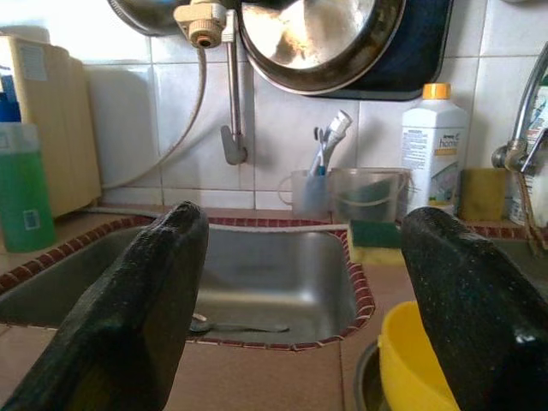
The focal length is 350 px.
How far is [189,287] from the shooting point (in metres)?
0.081

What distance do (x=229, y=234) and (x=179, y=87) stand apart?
292 mm

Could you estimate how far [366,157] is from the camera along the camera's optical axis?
638 mm

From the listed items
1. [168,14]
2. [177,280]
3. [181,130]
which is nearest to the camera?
[177,280]

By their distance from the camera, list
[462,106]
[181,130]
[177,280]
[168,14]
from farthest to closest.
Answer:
[181,130] → [462,106] → [168,14] → [177,280]

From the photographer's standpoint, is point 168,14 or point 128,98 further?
point 128,98

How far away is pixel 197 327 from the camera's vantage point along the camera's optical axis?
0.562 metres

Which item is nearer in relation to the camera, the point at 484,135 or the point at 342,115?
the point at 342,115

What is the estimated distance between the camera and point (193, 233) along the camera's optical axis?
0.083 meters

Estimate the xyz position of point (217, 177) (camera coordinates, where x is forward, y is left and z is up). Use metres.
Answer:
(0.678, 0.111, 0.045)

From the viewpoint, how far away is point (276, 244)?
0.597 metres

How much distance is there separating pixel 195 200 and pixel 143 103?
21.2cm

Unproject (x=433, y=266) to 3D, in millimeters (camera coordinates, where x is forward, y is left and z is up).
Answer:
(82, -38, -16)

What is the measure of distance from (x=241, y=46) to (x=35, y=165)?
14.80 inches

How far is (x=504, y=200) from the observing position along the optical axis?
602mm

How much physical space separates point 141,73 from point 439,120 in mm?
529

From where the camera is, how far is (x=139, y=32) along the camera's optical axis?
0.635 metres

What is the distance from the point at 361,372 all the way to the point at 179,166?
0.546 meters

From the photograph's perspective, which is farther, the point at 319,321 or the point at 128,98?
the point at 128,98

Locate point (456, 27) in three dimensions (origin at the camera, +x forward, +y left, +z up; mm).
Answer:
(570, -303, 286)

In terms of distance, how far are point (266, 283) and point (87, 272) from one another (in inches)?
11.41

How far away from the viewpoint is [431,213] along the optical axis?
9.1 centimetres

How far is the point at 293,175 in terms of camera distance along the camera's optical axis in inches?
24.43
